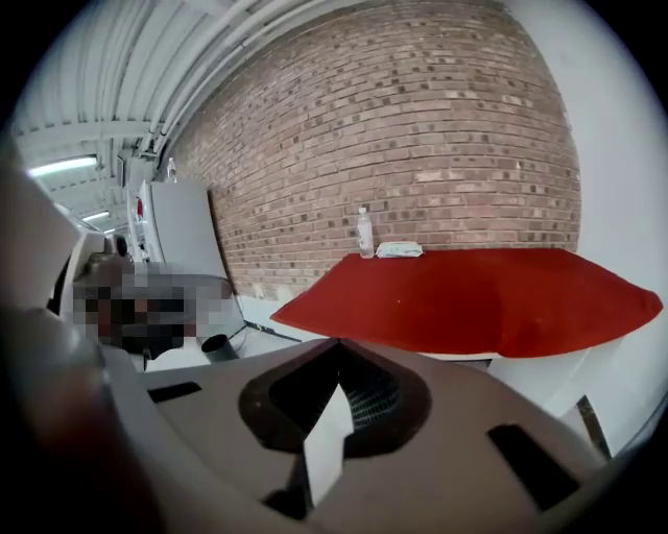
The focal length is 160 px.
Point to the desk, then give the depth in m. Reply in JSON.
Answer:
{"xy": [479, 296], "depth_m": 0.280}

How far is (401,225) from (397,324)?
0.58 metres

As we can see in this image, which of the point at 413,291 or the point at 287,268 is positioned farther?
the point at 287,268

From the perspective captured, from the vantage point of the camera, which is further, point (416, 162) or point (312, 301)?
point (416, 162)

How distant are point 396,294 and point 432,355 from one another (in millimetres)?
186

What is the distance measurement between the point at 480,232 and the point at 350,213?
65.6cm

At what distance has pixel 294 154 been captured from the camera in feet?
2.64

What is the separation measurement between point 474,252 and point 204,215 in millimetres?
1911

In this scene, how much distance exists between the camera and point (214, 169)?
1.09 metres

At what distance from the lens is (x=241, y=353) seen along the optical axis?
44.94 inches

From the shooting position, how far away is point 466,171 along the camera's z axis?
532 millimetres

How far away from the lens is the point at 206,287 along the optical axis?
113 mm

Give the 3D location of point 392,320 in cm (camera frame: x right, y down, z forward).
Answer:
(10.5, 11.0, 27.8)

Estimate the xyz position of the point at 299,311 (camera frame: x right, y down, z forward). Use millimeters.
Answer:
(-91, 116, 357)

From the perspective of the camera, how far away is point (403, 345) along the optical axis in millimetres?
217

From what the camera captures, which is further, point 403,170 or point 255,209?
point 255,209

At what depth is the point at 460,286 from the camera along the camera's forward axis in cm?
34.1

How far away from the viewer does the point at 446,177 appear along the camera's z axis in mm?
578
